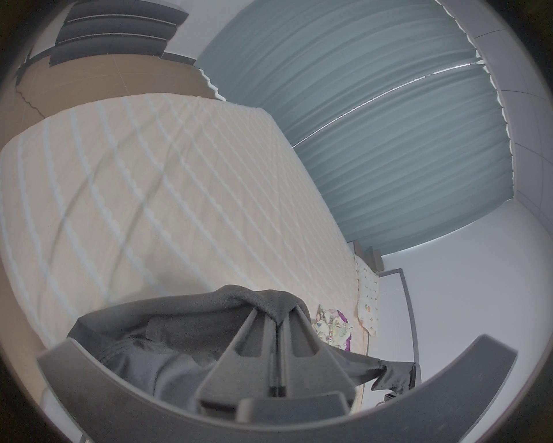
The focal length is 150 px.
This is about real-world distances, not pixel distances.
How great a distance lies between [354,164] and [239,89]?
140.6 cm

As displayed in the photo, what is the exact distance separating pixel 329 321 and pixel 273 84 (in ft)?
5.971

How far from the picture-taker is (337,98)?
1.022 meters

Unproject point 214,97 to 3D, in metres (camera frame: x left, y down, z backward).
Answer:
(0.647, -1.305, -1.227)

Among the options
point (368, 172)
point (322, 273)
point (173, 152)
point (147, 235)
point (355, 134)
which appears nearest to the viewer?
point (147, 235)

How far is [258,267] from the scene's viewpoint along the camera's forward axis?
0.420 meters

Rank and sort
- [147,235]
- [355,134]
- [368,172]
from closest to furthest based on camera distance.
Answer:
[147,235], [355,134], [368,172]

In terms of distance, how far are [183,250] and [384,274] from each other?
74.08 inches

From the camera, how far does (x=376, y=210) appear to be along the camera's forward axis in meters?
1.425

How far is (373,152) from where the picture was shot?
1.153 metres

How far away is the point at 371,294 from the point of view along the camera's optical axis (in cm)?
113.5

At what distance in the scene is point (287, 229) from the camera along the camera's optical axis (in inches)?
24.09

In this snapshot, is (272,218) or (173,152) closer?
(173,152)

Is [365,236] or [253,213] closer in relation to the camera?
[253,213]

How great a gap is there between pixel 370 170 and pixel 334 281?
43.65 inches

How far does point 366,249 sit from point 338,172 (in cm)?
107.8

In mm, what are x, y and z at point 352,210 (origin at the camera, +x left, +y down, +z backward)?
(-848, -118, -1526)

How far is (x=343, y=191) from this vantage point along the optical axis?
146.2 centimetres

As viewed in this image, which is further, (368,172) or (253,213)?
(368,172)

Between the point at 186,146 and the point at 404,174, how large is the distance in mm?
1693

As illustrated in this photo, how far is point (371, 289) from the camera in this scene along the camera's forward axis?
1197mm

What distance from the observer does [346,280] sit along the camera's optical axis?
0.977m

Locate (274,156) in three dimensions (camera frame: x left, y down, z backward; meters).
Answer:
(0.005, -0.352, -0.777)
